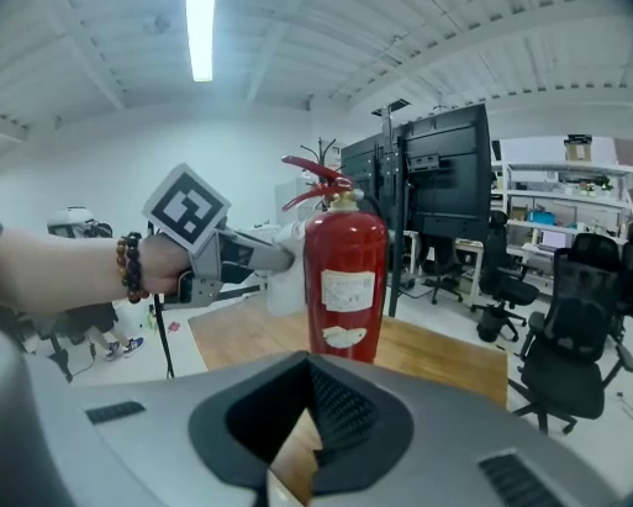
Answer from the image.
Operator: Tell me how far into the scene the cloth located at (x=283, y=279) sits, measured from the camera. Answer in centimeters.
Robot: around 27.5 centimeters
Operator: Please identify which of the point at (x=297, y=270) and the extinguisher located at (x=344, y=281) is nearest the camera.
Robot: the extinguisher located at (x=344, y=281)
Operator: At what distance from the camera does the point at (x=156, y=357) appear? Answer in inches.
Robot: around 47.6 inches
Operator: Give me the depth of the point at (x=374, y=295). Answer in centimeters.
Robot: around 26.0 centimeters
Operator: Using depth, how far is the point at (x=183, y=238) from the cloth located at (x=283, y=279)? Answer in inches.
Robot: around 6.0 inches
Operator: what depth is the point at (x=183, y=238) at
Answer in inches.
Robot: around 6.1 inches
